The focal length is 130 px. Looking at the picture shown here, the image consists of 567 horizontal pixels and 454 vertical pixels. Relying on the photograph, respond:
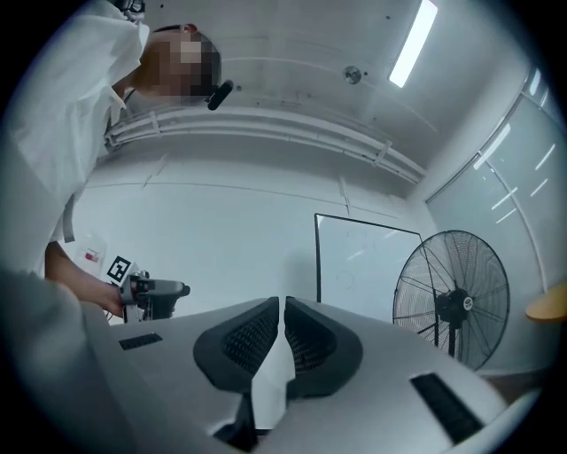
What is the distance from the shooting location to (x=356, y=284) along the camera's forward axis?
29.03 inches

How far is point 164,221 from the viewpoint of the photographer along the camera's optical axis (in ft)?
3.29

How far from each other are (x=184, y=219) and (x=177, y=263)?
412 millimetres

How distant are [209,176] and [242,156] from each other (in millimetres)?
527

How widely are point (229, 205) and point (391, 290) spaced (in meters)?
1.49

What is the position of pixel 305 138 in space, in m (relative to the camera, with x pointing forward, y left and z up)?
(1.379, -0.218, 1.056)

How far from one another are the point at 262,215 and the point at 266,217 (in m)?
0.04

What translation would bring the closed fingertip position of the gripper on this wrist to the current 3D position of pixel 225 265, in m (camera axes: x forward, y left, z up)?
(0.843, 0.453, -0.217)

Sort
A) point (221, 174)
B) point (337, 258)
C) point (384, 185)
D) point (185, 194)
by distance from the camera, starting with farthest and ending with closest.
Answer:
point (384, 185)
point (221, 174)
point (185, 194)
point (337, 258)

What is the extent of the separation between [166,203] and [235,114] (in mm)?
1189

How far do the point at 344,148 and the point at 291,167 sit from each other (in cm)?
70.0

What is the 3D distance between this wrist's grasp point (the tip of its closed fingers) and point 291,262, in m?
0.97

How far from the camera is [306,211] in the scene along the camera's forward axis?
4.328 ft

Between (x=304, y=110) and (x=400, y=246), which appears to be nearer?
(x=400, y=246)

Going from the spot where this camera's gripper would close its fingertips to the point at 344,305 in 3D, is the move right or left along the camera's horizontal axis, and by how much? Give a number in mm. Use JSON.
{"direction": "right", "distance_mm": 331}

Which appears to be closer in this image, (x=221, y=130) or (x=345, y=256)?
(x=345, y=256)

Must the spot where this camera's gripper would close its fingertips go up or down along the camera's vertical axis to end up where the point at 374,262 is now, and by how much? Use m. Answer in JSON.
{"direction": "down", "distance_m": 0.177}

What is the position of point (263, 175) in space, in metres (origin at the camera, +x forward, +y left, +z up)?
(1.481, 0.264, 0.633)

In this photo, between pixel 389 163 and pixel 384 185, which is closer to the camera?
pixel 389 163

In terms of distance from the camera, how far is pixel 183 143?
162.7 centimetres

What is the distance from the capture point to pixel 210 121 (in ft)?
3.91

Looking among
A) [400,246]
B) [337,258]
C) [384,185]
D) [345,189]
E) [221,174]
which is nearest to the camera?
[337,258]

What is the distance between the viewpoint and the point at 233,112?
111.6 cm

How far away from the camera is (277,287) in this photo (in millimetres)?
942

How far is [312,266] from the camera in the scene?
1.06 metres

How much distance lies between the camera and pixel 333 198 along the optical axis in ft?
4.87

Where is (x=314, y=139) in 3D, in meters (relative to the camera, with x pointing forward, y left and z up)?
(1.369, -0.319, 1.042)
